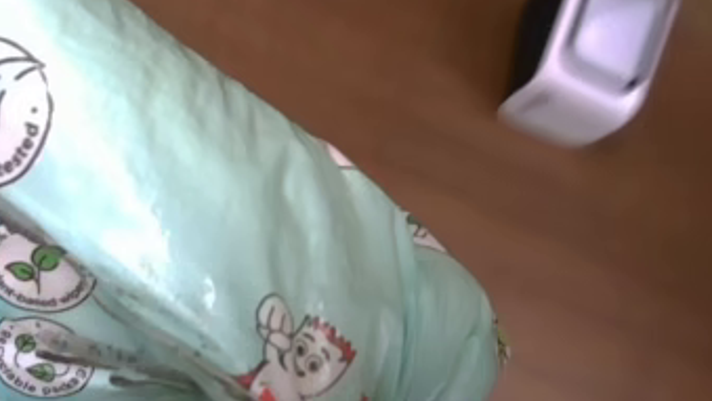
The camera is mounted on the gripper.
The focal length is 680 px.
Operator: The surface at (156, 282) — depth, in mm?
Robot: I'd say 72 millimeters.
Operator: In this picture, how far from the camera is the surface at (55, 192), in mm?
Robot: I'd estimate 72 millimeters.
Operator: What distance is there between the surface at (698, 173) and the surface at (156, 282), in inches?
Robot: Roughly 24.3 inches.
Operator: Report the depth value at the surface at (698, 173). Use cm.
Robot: 59.7 centimeters from the camera.
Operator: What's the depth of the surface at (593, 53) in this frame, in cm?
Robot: It's 47.3 centimeters away.
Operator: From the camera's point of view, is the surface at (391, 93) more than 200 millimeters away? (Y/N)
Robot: Y
